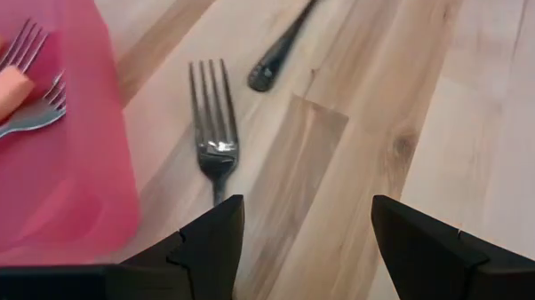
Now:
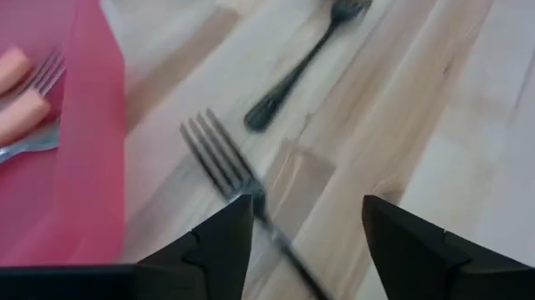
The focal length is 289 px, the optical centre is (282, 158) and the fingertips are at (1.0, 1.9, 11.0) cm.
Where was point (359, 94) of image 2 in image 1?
[361, 45]
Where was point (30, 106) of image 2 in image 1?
[11, 84]
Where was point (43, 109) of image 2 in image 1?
[27, 85]
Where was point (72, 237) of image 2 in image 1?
[92, 207]
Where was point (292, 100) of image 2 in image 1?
[295, 56]
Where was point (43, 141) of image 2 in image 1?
[33, 120]
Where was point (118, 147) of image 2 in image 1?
[116, 119]
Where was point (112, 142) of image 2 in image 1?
[108, 114]
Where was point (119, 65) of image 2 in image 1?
[105, 37]
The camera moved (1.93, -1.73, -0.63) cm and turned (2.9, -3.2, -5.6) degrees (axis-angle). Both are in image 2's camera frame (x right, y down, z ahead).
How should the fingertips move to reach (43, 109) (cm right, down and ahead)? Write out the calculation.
Match in image 1: (27, 85)
Lens distortion: small
With the camera's turn undone = (27, 85) rotated by (-2.9, 3.2, 5.6) degrees = (64, 81)
Shift in y = 81 - 109 = -28 px
Pixels from centre = 81 - 158 = -77 px
Depth = (focal length * move down - pixels from centre * move ahead) / shift = (289 * (-1.73) - (-77) * (-0.63)) / (-28) = (-499.97 - 48.51) / (-28) = -548.48 / (-28) = 19.6 cm
Right of the camera ~ -16.4 cm
Down from the camera ~ -3.3 cm
From the fingertips = (right, down, depth) - fingertips = (-16.4, -3.3, 19.6) - (1.0, 1.9, 11.0) = (-17.4, -5.2, 8.6) cm
Would the fingertips close on that exact spot? no
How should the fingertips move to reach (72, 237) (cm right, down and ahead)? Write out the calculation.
Match in image 1: (92, 207)
Lens distortion: small
With the camera's turn undone = (92, 207) rotated by (-2.9, 3.2, 5.6) degrees = (108, 203)
Shift in x = 108 - 72 = 36 px
Pixels from centre = 108 - 282 = -174 px
Depth = (focal length * move right - pixels from centre * move ahead) / shift = (289 * 1.93 - (-174) * (-0.63)) / 36 = (557.77 - 109.62) / 36 = 448.15 / 36 = 12.4 cm
Right of the camera = (x - centre x) * depth / focal length = (72 - 282) * 12.4 / 289 = -9.0 cm
Down from the camera = (y - centre y) * depth / focal length = (237 - 158) * 12.4 / 289 = 3.4 cm
From the fingertips = (right, down, depth) - fingertips = (-9.0, 3.4, 12.4) - (1.0, 1.9, 11.0) = (-10.0, 1.5, 1.4) cm
Would the fingertips close on that exact spot? no
